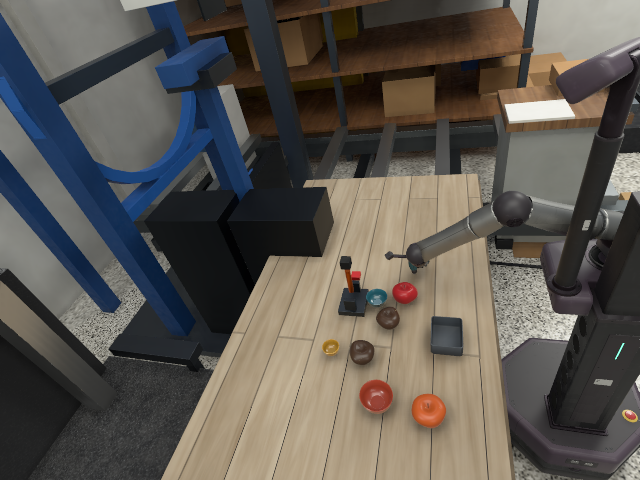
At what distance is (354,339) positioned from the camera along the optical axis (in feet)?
4.441

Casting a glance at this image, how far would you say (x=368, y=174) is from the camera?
351.9cm

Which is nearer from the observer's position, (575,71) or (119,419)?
(575,71)

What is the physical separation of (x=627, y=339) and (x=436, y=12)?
14.108 feet

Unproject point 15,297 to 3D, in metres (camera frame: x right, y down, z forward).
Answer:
(-0.977, 0.185, 1.220)

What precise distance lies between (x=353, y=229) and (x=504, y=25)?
287.8cm

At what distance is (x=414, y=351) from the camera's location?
127.2cm

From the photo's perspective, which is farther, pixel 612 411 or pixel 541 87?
pixel 541 87

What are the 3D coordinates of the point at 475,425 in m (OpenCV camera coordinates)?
(0.434, 0.518, 1.062)

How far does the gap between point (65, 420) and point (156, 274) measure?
2.711 ft

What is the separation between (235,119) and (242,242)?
2152 millimetres

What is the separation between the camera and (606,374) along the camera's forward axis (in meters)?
1.188

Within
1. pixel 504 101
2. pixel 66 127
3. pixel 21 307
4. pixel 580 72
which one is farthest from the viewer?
pixel 504 101

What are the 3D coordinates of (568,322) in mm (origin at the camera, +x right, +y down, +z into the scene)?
(1343, 446, 2054)

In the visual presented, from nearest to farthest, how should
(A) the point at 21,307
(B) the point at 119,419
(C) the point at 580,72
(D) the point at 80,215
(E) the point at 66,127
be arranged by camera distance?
(C) the point at 580,72, (A) the point at 21,307, (B) the point at 119,419, (E) the point at 66,127, (D) the point at 80,215

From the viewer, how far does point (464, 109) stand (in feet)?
11.194

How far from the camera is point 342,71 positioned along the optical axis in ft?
10.825

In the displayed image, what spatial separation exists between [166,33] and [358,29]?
2.737m

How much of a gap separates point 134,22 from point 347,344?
3.731 meters

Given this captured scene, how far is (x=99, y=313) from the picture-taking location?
9.308 feet

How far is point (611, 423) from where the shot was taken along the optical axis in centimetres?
142.8

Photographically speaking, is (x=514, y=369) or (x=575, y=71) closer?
(x=575, y=71)

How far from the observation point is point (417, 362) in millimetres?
1240
